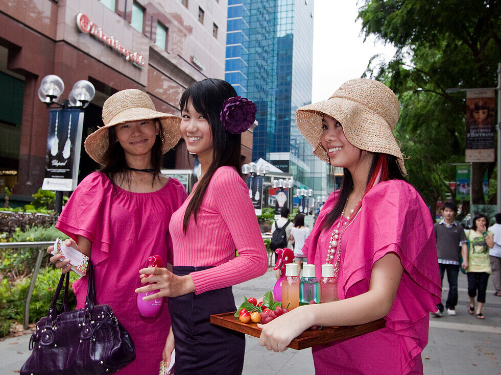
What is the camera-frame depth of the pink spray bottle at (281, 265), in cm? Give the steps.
Edges: (285, 247), (280, 301)
True size across the line of sight ≈ 20.6 cm
Size in pixels = √((285 - 280)² + (301 - 247)²) = 54 px
Focal length ≈ 430 px
Distance from the camera = focal length × true size / size in pixels = 430 × 20.6 / 54 = 164.0 cm
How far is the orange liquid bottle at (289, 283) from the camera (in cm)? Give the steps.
Edges: (291, 263), (289, 310)
True size across the line of sight ≈ 15.4 cm
Size in pixels = √((291 - 289)² + (310 - 263)²) = 47 px
Distance from the camera = focal length × true size / size in pixels = 430 × 15.4 / 47 = 140.9 cm
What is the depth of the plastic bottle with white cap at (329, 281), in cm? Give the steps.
Edges: (327, 263), (329, 302)
True size across the line of sight ≈ 12.4 cm
Size in pixels = √((329 - 327)² + (302 - 263)²) = 39 px
Distance from the camera = focal length × true size / size in pixels = 430 × 12.4 / 39 = 136.7 cm
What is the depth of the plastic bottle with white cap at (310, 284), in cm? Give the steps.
Edges: (306, 263), (307, 304)
True size across the line of sight ≈ 12.9 cm
Size in pixels = √((307 - 306)² + (304 - 263)²) = 41 px
Distance from the camera = focal length × true size / size in pixels = 430 × 12.9 / 41 = 135.3 cm
